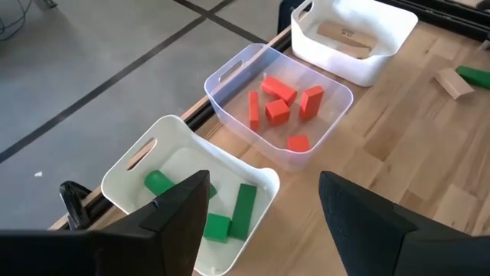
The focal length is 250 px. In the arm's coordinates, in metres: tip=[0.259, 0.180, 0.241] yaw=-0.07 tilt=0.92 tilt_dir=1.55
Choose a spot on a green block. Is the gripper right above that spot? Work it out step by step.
Green block: at (247, 192)
Spot straight below the gripper: (269, 260)
Offset right in the image ~ -0.027 m
Offset up in the image ~ 0.086 m
Image right, in the arm's axes = (cos(yaw), sin(yaw)) = (cos(-0.07), sin(-0.07)) = (0.998, -0.070)
Image up, in the arm's axes = (-sin(yaw), cos(yaw)) = (0.070, 0.998)
Move = offset right * image right + offset up * image up = -0.027 * (0.998, -0.070) + 0.086 * (0.070, 0.998) = (-0.021, 0.088) m
Goal = tip + move = (0.259, 0.180) + (-0.021, 0.088) = (0.238, 0.268) m
Length of the move = sqrt((-0.021)**2 + 0.088**2) = 0.090 m
Lined up (within 0.02 m)? 0.090 >= 0.02, so no
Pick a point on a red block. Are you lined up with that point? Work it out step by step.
Red block: at (274, 87)
Spot straight below the gripper: (269, 260)
Offset right in the image ~ 0.023 m
Offset up in the image ~ 0.275 m
Image right, in the arm's axes = (cos(yaw), sin(yaw)) = (cos(-0.07), sin(-0.07)) = (0.998, -0.070)
Image up, in the arm's axes = (-sin(yaw), cos(yaw)) = (0.070, 0.998)
Move = offset right * image right + offset up * image up = 0.023 * (0.998, -0.070) + 0.275 * (0.070, 0.998) = (0.042, 0.273) m
Goal = tip + move = (0.259, 0.180) + (0.042, 0.273) = (0.301, 0.453) m
Length of the move = sqrt(0.042**2 + 0.273**2) = 0.276 m
Lined up (within 0.02 m)? 0.276 >= 0.02, so no
